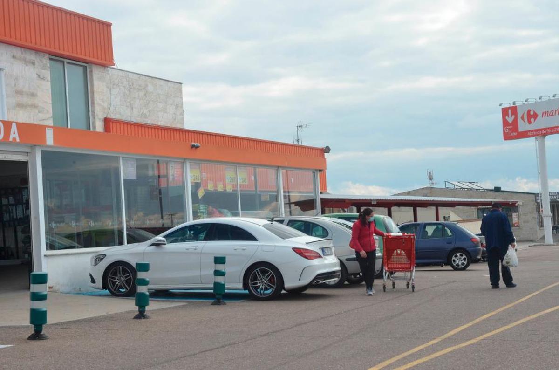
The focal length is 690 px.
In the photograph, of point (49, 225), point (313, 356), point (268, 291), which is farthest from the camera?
point (49, 225)

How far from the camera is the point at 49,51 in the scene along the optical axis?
20.7m

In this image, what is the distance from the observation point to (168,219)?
1889 cm

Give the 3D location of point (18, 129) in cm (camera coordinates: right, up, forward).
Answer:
(-543, 115, 1434)

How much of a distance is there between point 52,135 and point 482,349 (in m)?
11.0

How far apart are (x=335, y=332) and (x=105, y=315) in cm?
432

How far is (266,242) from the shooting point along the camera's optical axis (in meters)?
13.1

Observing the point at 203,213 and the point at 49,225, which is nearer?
the point at 49,225

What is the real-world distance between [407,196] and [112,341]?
36.9 meters

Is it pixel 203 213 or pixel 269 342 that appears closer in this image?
pixel 269 342

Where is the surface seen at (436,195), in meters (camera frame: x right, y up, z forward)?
(15.91, -1.01, 69.69)

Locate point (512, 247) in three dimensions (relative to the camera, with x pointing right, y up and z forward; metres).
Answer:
(4.74, -1.27, 13.99)

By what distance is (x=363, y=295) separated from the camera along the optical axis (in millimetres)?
13555

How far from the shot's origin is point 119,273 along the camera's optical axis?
46.0 feet

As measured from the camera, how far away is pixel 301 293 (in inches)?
555

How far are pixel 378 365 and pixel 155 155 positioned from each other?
41.6 feet

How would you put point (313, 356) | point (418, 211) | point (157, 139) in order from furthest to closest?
point (418, 211) → point (157, 139) → point (313, 356)

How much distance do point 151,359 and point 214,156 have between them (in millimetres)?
13279

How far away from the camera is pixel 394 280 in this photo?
14.7 meters

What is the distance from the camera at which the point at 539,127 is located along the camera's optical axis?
53.4m

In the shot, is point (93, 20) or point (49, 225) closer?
point (49, 225)

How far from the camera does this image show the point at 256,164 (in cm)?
2256

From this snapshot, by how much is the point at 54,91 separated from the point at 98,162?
18.6ft
